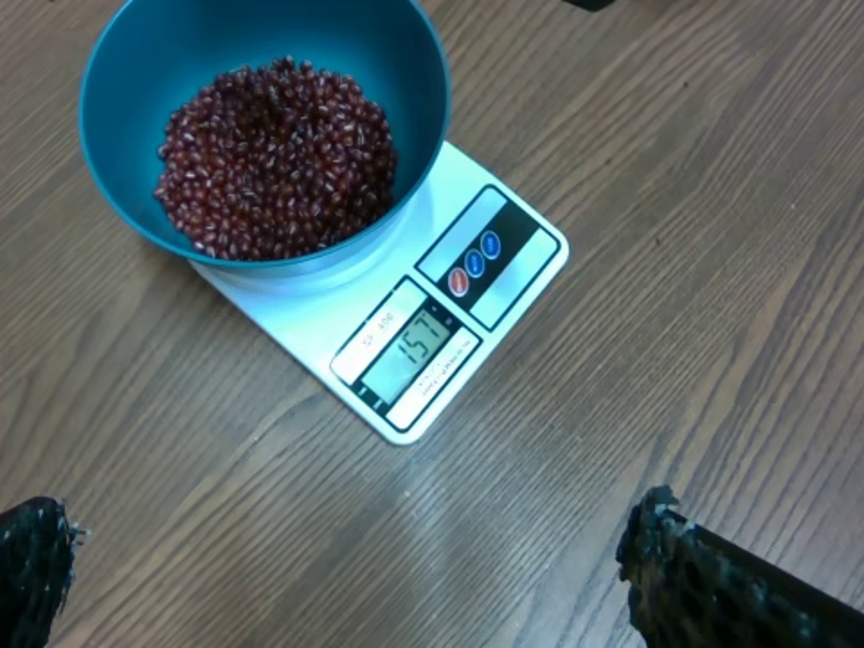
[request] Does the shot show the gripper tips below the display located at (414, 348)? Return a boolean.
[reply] True.
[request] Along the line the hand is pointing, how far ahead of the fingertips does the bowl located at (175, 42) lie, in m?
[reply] About 0.265m.
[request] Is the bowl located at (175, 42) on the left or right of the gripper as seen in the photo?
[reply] Left.
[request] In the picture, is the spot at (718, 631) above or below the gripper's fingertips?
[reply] Below.
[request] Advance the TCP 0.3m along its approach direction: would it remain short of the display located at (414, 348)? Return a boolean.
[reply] False
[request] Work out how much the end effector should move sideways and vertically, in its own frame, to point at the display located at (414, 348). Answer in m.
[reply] 0.032m right, 0.077m down.
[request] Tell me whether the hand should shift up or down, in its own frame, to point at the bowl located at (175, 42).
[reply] Up.
